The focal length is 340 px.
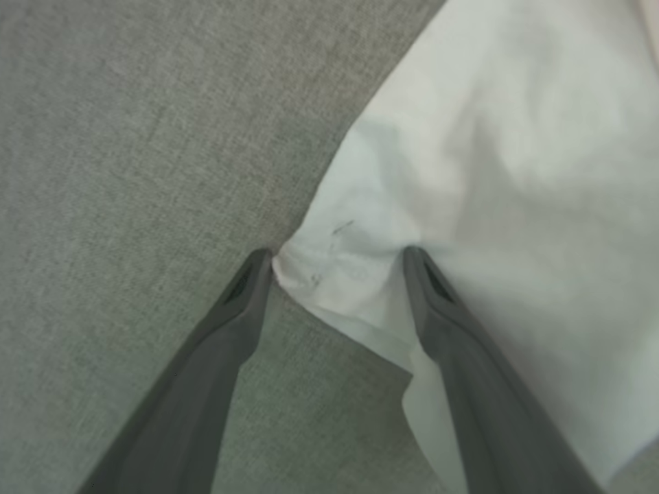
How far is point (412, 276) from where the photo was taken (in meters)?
0.09

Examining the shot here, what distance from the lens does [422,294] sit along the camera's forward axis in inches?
3.39

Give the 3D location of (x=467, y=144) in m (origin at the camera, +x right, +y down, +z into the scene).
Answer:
(0.039, -0.029, 0.094)

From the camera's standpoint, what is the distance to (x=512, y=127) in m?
0.09

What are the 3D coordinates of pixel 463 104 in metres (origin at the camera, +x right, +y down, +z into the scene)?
(0.038, -0.040, 0.093)

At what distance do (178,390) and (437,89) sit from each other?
0.10 metres

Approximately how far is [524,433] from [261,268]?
6.8 cm

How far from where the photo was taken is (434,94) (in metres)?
0.09

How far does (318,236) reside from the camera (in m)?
0.10

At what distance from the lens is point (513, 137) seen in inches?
3.53

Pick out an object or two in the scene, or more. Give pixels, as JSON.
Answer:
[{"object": "white sleeve", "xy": [504, 206]}]

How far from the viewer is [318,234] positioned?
4.01 inches

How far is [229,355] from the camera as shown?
75 millimetres
